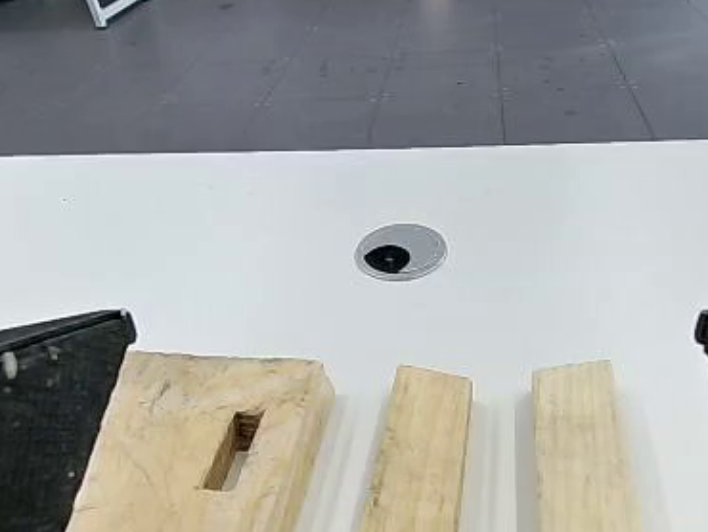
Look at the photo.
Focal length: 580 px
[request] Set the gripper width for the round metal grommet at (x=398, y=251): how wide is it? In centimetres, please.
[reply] approximately 5.7 cm
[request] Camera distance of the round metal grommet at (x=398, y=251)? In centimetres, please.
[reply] approximately 36.8 cm
